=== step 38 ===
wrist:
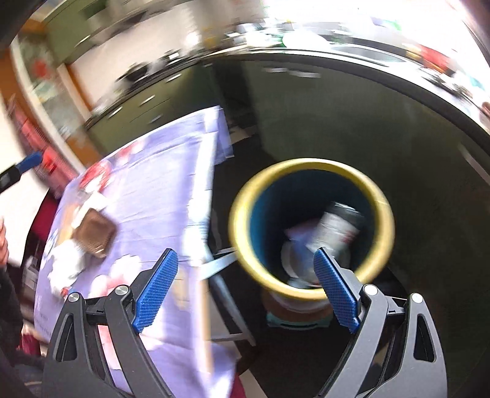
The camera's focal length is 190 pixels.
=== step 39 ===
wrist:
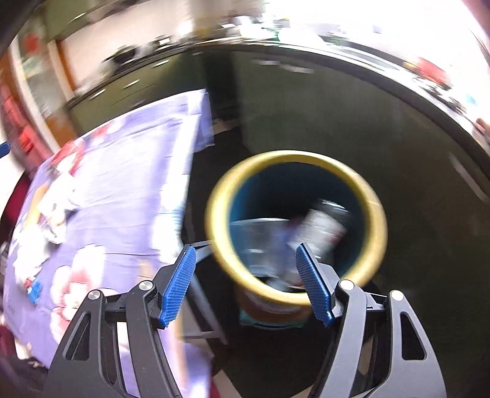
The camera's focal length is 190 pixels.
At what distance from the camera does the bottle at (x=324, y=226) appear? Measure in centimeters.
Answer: About 25.8 cm.
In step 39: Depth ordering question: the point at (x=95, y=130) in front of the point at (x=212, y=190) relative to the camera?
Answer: yes
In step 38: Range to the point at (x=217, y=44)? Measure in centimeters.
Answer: 156.5 cm, roughly.
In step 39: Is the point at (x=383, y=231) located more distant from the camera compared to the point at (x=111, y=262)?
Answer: yes
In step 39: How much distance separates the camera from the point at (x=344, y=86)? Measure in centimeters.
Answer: The depth is 39.7 cm.
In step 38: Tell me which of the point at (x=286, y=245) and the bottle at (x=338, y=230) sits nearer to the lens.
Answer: Looks like the bottle at (x=338, y=230).
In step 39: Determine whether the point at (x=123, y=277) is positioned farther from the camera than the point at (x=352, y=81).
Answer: no
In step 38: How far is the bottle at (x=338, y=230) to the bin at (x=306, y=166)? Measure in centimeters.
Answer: Somewhere around 12.4 cm.
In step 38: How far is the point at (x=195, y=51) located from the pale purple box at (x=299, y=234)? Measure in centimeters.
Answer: Looks like 219.8 cm.
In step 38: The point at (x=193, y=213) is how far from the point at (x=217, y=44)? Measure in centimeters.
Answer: 224.2 cm
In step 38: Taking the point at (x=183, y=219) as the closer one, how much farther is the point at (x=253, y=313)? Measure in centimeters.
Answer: Roughly 50.7 cm.
